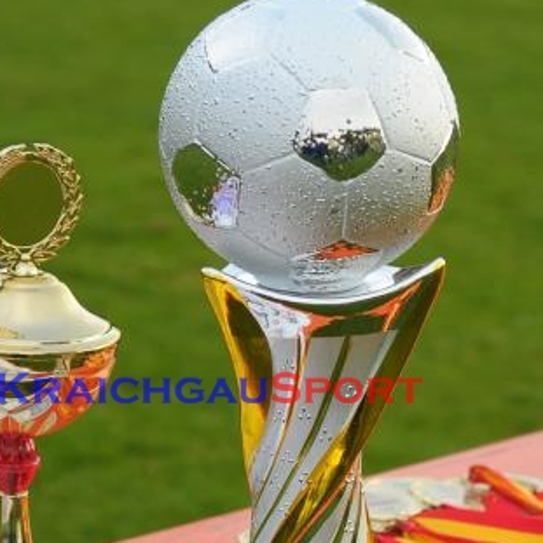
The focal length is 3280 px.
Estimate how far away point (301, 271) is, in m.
1.771
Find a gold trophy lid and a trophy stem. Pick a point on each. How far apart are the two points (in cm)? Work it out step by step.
Gold trophy lid: pixel (20, 280), depth ≈ 190.1 cm
Trophy stem: pixel (313, 460), depth ≈ 180.5 cm
Difference across the image ≈ 19.5 cm
Depth difference = 190.1 − 180.5 = 9.6 cm
Total distance = √(difference across the image² + depth difference²) = √(19.5² + 9.6²) = 21.7 cm
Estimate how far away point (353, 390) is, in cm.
179.7
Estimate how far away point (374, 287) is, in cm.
178.4
